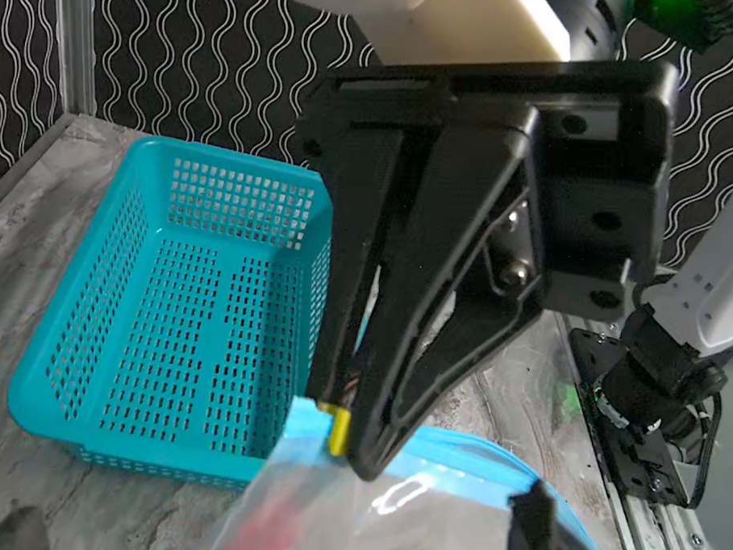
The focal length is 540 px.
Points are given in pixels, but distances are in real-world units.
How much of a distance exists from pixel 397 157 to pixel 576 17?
8.0 cm

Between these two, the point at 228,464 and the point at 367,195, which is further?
the point at 228,464

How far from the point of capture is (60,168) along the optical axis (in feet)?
2.11

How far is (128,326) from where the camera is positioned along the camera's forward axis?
52.4cm

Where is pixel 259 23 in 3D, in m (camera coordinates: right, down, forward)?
(-0.150, -0.323, 0.705)

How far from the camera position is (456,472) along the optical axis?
0.522ft

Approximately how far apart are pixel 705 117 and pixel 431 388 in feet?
2.58

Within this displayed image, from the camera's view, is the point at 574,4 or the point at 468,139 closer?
the point at 468,139

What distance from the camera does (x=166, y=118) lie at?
803 mm

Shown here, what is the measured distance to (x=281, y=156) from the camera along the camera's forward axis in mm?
842

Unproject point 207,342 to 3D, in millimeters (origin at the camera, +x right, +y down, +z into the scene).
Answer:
(-167, 63, 547)

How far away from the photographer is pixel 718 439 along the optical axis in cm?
70.3

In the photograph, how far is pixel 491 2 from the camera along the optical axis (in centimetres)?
12.3

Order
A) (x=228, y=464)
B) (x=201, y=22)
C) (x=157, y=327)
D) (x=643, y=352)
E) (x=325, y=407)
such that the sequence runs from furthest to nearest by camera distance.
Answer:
(x=201, y=22) > (x=643, y=352) > (x=157, y=327) > (x=228, y=464) > (x=325, y=407)

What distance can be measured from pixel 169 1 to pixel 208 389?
0.50 metres

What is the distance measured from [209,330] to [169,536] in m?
0.19

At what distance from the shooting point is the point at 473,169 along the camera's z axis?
0.441ft

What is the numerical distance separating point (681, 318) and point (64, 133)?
75.0cm

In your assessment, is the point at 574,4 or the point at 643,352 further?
the point at 643,352

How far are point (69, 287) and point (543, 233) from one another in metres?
0.38

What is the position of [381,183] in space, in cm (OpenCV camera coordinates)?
(0.3, -2.3, 14.4)

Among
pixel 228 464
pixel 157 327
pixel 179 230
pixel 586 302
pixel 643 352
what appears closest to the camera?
pixel 586 302

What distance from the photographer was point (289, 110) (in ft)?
2.58
